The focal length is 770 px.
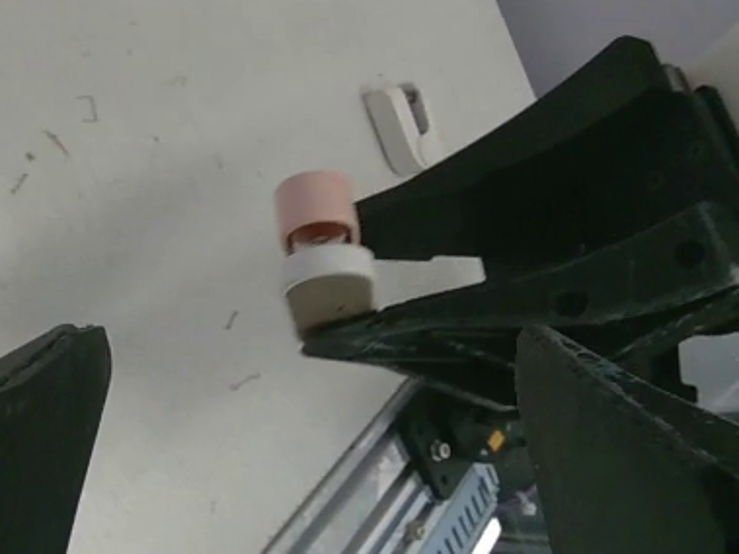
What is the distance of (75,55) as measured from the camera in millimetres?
359

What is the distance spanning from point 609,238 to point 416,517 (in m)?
0.323

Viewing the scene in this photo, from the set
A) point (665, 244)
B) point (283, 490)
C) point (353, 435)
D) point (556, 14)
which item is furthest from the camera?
point (556, 14)

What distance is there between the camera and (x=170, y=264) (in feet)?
1.264

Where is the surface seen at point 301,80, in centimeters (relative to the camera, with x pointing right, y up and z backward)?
(-4.4, 12.6, -48.4)

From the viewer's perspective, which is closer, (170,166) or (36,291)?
(36,291)

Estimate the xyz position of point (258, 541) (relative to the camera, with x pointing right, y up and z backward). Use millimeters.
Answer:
(-59, -138, -403)

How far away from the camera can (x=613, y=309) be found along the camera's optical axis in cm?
20.7

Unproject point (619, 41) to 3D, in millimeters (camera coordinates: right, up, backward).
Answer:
(72, 68, -224)

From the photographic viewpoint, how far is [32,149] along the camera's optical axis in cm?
33.5

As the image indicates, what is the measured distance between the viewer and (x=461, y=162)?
242mm

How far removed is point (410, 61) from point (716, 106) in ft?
1.265

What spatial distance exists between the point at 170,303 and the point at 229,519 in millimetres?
115

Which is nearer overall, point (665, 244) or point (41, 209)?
point (665, 244)

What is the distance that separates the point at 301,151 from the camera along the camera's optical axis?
47.4cm

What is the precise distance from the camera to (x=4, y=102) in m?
0.328

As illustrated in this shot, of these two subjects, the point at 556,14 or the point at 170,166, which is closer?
the point at 170,166

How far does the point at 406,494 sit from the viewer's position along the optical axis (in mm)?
507

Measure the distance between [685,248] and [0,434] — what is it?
16.8cm

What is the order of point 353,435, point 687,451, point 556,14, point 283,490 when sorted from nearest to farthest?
point 687,451 → point 283,490 → point 353,435 → point 556,14

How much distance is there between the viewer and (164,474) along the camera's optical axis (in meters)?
0.365

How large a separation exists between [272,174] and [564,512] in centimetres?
35.4

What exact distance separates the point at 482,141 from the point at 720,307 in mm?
83
